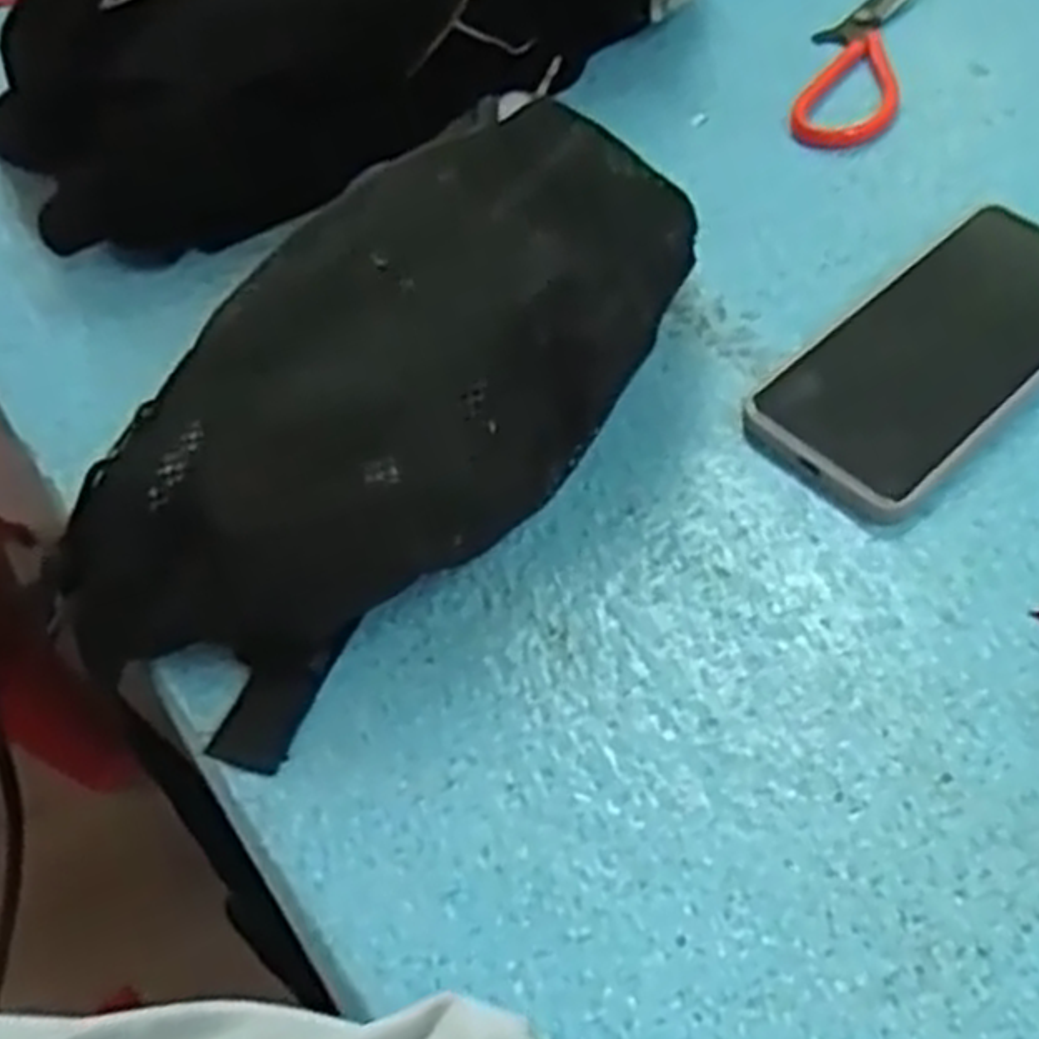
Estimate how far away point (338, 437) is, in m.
0.407
